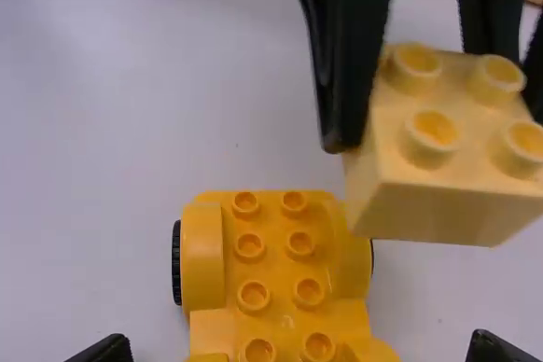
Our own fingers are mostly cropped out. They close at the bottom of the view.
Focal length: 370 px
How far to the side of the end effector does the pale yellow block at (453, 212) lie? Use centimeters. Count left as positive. -2.6
